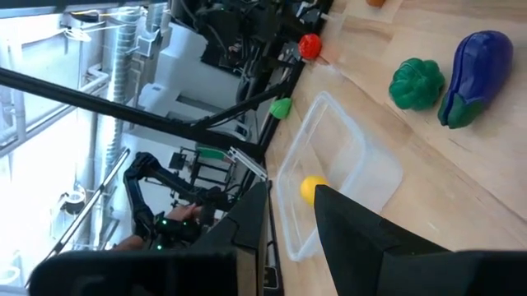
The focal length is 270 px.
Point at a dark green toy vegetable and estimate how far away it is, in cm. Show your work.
Position in the image: (417, 81)
Endpoints: (413, 109), (420, 59)
Size in pixels = √((420 - 413)² + (109 - 59)²) = 50 px
True size ≈ 4.6 cm
Depth = focal length × true size / size in pixels = 270 × 4.6 / 50 = 24.8 cm
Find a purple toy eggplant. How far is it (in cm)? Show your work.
Position in the image: (483, 53)
Endpoints: (464, 126), (491, 31)
Size in pixels = √((491 - 464)² + (126 - 31)²) = 99 px
True size ≈ 7.1 cm
Depth = focal length × true size / size in pixels = 270 × 7.1 / 99 = 19.4 cm
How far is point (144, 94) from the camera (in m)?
4.784
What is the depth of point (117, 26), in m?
3.740
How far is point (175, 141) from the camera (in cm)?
476.2
